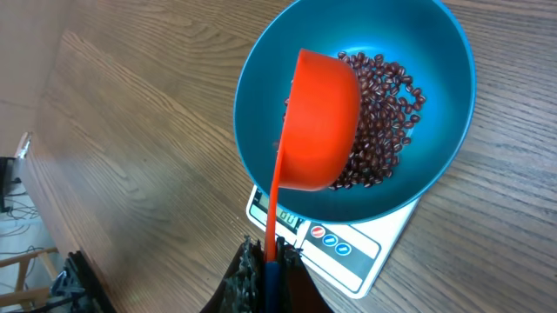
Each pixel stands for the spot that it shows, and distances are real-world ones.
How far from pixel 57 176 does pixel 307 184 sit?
751mm

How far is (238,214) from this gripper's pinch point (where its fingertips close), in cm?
26.5

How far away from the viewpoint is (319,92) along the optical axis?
10.4cm

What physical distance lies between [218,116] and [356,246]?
0.242 meters

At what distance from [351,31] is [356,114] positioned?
0.155m

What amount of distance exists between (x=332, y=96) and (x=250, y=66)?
146mm

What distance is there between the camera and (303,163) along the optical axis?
0.107 meters

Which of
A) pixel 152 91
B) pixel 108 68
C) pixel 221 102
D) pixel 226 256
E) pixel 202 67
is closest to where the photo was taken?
pixel 226 256

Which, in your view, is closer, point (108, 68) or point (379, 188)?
point (379, 188)

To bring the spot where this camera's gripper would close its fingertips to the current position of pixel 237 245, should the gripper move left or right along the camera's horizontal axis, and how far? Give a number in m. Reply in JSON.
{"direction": "left", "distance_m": 0.048}

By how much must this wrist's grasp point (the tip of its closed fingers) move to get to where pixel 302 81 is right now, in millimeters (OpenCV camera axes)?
(10, -62, 9)

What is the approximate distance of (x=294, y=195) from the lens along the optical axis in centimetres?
22.4

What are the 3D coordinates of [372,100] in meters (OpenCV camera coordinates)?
(0.079, -0.045, 0.232)

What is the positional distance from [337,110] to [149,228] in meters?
0.432

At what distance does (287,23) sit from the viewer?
0.735 ft

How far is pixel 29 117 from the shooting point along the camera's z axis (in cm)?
75.1

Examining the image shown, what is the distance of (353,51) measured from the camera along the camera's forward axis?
24.7 centimetres

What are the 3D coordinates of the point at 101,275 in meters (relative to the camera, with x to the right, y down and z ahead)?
(-0.321, 0.220, 0.513)

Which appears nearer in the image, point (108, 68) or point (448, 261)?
point (448, 261)

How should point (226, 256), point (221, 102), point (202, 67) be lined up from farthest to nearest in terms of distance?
1. point (202, 67)
2. point (221, 102)
3. point (226, 256)

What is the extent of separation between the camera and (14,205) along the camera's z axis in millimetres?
2490

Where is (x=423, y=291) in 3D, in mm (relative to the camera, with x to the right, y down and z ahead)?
(126, 117, 240)

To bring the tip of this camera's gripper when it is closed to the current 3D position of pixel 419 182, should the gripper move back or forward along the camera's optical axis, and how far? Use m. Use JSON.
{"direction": "forward", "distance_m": 0.086}

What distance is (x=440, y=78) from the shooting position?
19.5cm

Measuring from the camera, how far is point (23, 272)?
2.057m

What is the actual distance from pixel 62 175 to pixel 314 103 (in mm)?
734

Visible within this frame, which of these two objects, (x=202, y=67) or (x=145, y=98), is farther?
(x=145, y=98)
